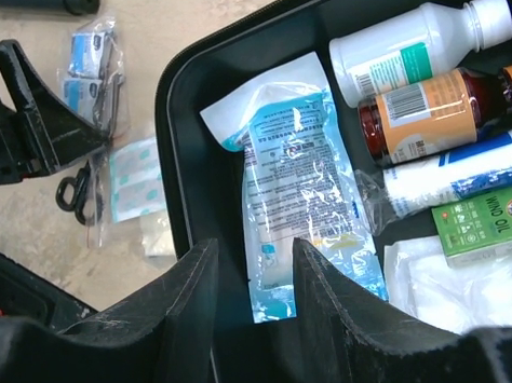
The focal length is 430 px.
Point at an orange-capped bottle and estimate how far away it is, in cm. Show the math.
Pixel: (448, 110)
Endpoints: (445, 74), (467, 142)
Size in pixels = √((467 − 445)² + (142 − 74)²) = 71 px
Real size ≈ 4.1 cm
Distance from the camera = focal length × real size / size in pixels = 430 × 4.1 / 71 = 24.8 cm
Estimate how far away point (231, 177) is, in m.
0.316
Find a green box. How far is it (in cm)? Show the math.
Pixel: (509, 220)
Endpoints: (488, 192), (503, 255)
Size in pixels = √((503 − 488)² + (255 − 192)²) = 65 px
Real size ≈ 3.7 cm
Distance from the camera = focal length × real size / size in pixels = 430 × 3.7 / 65 = 24.5 cm
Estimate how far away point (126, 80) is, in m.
0.398
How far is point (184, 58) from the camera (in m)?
0.267
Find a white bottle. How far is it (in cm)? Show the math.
Pixel: (425, 42)
Endpoints: (410, 11), (435, 75)
Size in pixels = √((435 − 410)² + (75 − 11)²) = 69 px
Real size ≈ 4.0 cm
Distance from the camera = focal length × real size / size in pixels = 430 × 4.0 / 69 = 24.9 cm
